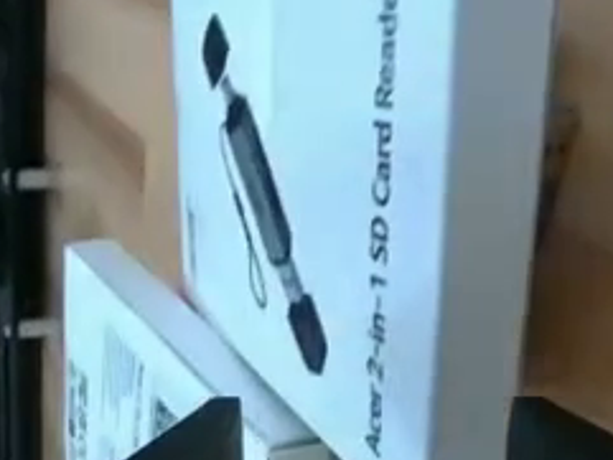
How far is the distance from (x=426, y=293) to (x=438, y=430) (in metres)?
0.017

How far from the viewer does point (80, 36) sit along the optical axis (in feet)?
1.043

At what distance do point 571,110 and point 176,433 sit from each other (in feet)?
0.231

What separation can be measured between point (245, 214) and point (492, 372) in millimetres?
57

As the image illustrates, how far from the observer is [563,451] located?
0.087 meters

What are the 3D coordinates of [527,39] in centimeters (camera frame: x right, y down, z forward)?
(2.5, -2.1, 9.4)

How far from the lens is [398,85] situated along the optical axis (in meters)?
0.101

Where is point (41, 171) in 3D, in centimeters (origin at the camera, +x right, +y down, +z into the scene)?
(-12.2, -2.6, 38.1)

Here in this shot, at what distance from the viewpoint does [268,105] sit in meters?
0.132

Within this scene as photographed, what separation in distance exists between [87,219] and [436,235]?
25.4 cm

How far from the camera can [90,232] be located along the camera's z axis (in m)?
0.327

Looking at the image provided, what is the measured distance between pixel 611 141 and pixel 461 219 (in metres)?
0.030

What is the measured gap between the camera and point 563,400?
4.78 inches

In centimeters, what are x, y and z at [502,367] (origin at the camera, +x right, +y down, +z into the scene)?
(2.4, 1.7, 10.1)

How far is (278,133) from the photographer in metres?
0.130

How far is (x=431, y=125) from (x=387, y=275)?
21 mm

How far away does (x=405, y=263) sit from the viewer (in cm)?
10.2

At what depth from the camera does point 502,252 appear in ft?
0.321
